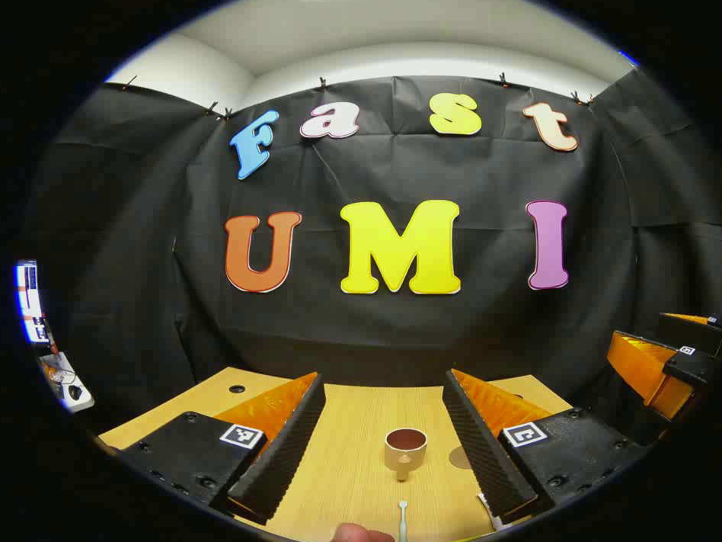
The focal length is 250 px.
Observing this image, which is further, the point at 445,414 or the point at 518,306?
the point at 518,306

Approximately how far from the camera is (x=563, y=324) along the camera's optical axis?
591 mm

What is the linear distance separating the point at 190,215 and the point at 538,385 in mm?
1414

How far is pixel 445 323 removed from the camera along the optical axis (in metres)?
0.707

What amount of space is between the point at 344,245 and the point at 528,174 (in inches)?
27.73

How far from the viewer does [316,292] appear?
76.3 centimetres

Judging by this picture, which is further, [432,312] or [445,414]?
[432,312]

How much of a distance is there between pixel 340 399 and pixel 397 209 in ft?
2.150

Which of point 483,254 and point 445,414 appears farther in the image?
point 483,254

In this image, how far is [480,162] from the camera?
2.298 feet

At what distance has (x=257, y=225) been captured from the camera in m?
0.804

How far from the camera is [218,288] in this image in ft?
2.642

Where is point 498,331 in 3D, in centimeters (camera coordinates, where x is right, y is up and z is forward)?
(44.0, -22.3, 67.5)

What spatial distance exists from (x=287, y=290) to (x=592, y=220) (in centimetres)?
107.7

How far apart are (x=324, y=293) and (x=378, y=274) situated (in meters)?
0.182

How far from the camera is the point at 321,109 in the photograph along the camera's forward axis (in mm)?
779

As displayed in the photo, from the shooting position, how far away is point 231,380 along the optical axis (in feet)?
2.009

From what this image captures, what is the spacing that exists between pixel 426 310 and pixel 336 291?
289mm

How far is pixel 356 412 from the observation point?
503mm

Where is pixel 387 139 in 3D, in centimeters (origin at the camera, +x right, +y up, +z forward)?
(7.9, 53.7, 75.5)

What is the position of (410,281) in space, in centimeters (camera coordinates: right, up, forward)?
(14.7, -3.6, 72.0)
